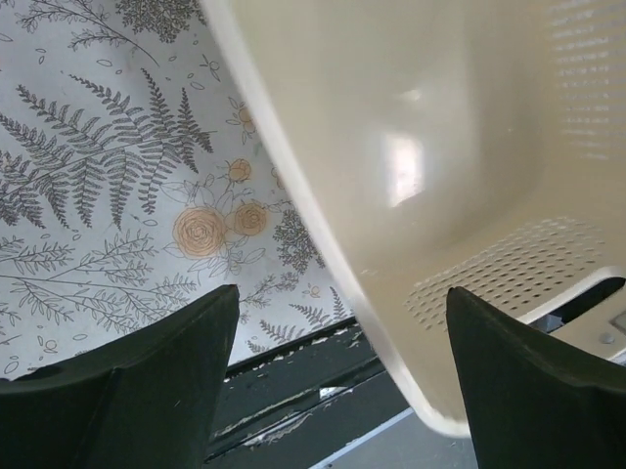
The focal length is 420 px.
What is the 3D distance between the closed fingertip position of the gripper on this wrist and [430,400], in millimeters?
105

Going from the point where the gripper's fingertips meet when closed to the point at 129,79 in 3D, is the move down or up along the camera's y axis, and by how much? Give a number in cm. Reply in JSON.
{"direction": "up", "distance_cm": 12.6}

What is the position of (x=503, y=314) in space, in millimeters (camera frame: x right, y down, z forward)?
(50, 21, 106)

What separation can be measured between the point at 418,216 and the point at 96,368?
327 millimetres

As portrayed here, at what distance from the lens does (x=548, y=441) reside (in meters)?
0.071

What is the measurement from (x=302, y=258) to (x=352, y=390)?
0.147 metres

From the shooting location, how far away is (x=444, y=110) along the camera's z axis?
36.6 cm

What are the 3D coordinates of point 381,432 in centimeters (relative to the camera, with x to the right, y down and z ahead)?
(7.4, 21.1, 43.8)

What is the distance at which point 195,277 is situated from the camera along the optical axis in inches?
13.02

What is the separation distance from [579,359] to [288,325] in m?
0.310

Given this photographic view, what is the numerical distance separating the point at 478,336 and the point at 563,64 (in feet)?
1.074

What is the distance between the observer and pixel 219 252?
0.338 metres

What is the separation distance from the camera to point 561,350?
85mm

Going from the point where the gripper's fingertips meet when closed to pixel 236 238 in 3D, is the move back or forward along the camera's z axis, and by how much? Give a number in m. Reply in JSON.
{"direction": "forward", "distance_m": 0.195}

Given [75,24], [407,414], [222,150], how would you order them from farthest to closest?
1. [407,414]
2. [222,150]
3. [75,24]

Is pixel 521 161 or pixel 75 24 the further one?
pixel 521 161

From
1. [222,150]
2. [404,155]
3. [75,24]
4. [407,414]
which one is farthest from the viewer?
[407,414]

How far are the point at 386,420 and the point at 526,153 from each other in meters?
0.306

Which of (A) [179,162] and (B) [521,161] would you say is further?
(B) [521,161]

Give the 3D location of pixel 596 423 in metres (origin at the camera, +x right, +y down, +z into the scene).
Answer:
(0.041, 0.028, 0.057)

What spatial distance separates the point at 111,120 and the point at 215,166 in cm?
7.5

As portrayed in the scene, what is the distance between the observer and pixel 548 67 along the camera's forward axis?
343 millimetres

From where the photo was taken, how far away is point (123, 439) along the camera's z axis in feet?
0.248

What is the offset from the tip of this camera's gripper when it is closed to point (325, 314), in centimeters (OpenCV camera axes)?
(0.1, 5.4, 24.3)

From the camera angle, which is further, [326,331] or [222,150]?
[326,331]

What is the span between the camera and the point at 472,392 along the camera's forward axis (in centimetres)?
11.4

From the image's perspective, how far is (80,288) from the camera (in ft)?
0.968
